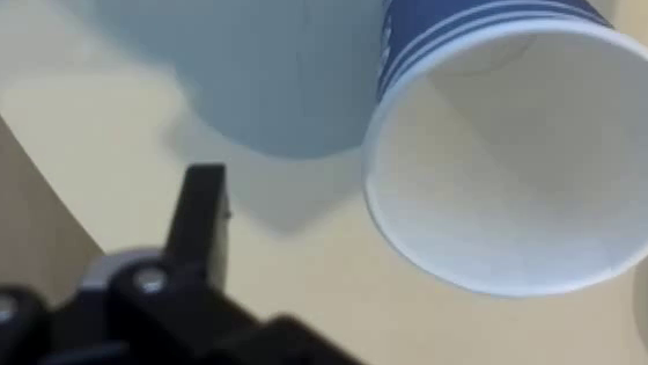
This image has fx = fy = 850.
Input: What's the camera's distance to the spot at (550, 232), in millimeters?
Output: I'd estimate 251 millimeters.
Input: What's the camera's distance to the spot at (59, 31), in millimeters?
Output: I'd estimate 323 millimeters.
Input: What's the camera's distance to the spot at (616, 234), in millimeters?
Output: I'd estimate 254 millimeters.
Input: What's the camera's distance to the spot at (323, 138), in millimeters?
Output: I'd estimate 360 millimeters.
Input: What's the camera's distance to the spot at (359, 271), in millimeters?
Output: I'd estimate 409 millimeters.
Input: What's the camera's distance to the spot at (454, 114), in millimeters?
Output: I'd estimate 353 millimeters.
